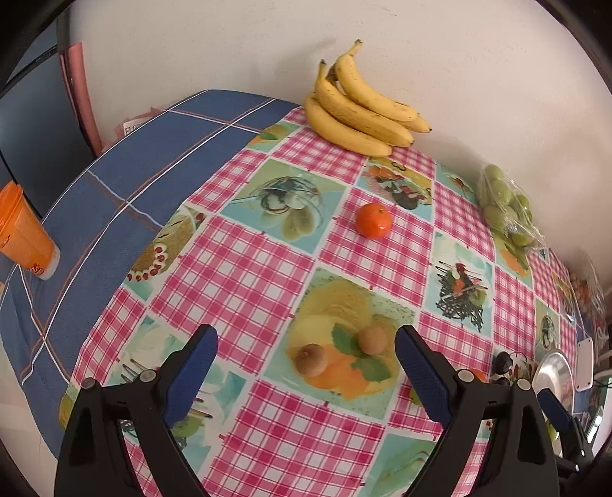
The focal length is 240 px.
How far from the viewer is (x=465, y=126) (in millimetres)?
307

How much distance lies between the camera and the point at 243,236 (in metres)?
0.235

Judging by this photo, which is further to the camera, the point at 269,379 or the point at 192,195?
the point at 192,195

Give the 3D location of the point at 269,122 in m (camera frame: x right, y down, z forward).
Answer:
(-0.063, -0.250, 0.361)

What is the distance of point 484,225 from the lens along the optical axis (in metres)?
0.313

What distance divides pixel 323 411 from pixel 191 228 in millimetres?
223

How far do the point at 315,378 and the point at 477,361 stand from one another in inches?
7.46

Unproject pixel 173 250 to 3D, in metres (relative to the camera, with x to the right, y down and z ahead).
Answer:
(-0.137, -0.012, 0.217)

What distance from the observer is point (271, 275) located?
0.721 ft

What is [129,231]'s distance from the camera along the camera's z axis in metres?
0.220

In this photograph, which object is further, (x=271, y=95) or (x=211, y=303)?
(x=271, y=95)

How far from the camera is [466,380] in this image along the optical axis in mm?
63

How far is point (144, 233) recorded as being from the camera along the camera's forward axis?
0.729ft

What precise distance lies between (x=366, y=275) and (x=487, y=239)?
0.785ft

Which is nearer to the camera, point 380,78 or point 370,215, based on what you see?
point 370,215

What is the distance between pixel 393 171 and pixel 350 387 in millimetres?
314

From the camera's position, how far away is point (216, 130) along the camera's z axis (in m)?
0.335
